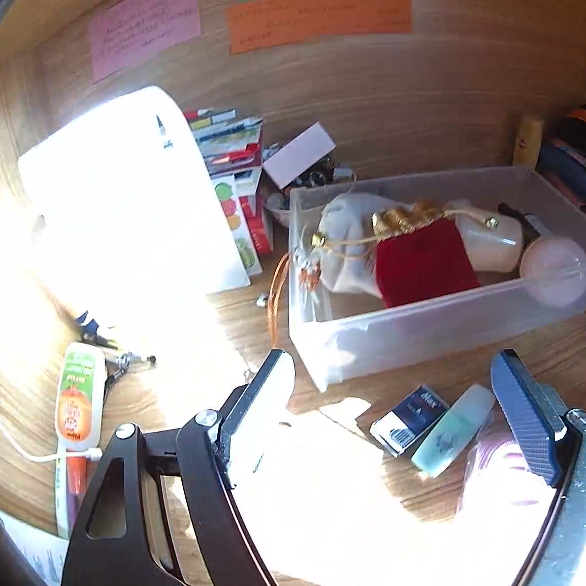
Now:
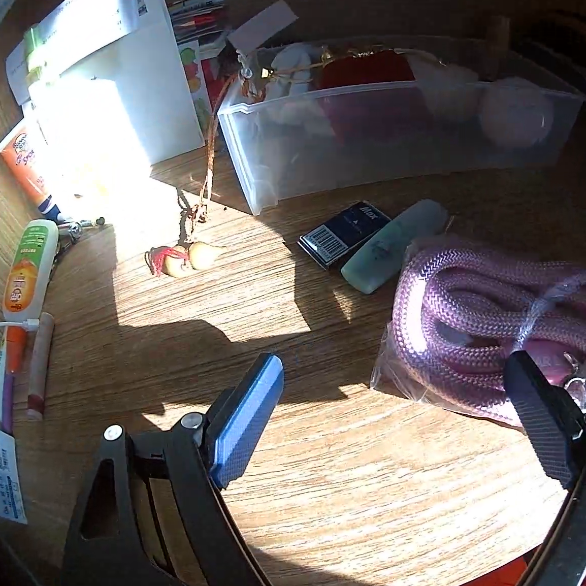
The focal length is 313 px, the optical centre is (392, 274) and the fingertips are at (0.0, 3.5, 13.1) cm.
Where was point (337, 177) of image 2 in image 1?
[397, 361]
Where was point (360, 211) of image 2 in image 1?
[421, 398]
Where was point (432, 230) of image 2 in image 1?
[486, 418]
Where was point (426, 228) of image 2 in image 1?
[480, 417]
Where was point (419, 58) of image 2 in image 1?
[467, 218]
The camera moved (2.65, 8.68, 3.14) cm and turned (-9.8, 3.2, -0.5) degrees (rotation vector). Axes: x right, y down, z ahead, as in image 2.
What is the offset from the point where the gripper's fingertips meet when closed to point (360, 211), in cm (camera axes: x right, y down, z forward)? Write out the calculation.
Match in image 1: (421, 398)
Lens distortion: too large to triangulate
Depth by eye ≈ 18.2 cm
Right of the camera = (x - centre x) × depth / focal length = (360 - 392) × 18.2 / 313 = -1.9 cm
Down from the camera = (y - centre y) × depth / focal length = (211 - 274) × 18.2 / 313 = -3.7 cm
From the fingertips = (right, down, depth) - fingertips = (-1.9, -3.7, 18.2) - (0.0, 3.5, 13.1) = (-1.9, -7.2, 5.1) cm
Between the fingers? no
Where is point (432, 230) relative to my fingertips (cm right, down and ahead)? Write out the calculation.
Match in image 1: (486, 418)
Lens distortion: too large to triangulate
Depth by eye ≈ 16.9 cm
Right of the camera = (x - centre x) × depth / focal length = (432 - 392) × 16.9 / 313 = 2.2 cm
Down from the camera = (y - centre y) × depth / focal length = (230 - 274) × 16.9 / 313 = -2.4 cm
From the fingertips = (right, down, depth) - fingertips = (2.2, -2.4, 16.9) - (0.0, 3.5, 13.1) = (2.2, -5.9, 3.8) cm
Between the fingers? no
